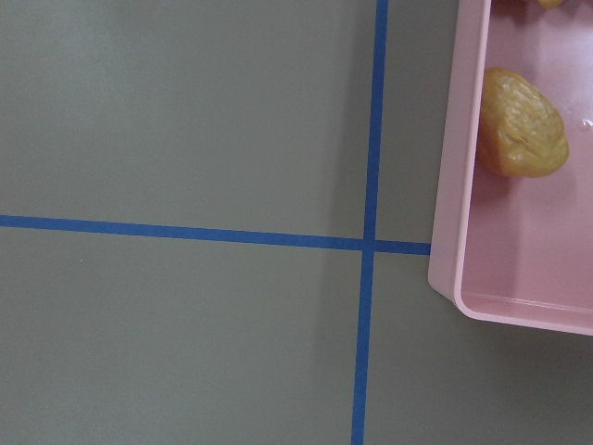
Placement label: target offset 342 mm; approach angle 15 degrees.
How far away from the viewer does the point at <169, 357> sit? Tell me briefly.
Close to 0.366 m.

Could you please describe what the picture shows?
The picture shows part of a pink container holding a lumpy yellowish-brown object, with another partly visible at the top edge, on a grey surface marked with crossing blue lines.

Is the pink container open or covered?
Open

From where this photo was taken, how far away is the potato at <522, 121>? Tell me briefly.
Close to 0.311 m.

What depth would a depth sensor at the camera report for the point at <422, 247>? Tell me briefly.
Depth: 0.362 m.

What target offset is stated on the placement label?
The stated target offset is 342 mm.

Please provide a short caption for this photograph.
Pink bin on a blue-lined grey surface

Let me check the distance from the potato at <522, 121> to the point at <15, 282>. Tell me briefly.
Straight line: 0.434 m.

